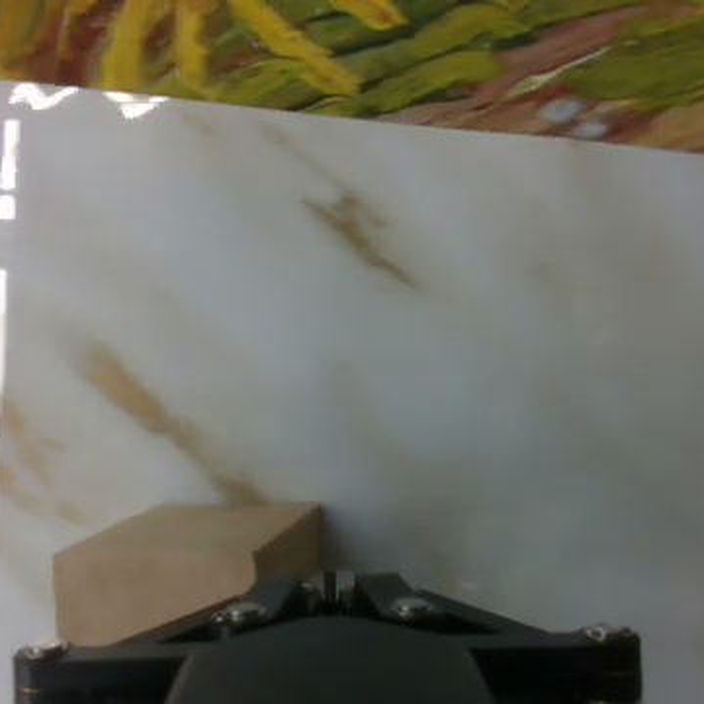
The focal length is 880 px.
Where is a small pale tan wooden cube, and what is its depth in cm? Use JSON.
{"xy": [173, 560], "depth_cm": 22.1}
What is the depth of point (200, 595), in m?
0.219
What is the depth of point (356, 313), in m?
0.278
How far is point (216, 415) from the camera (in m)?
0.291
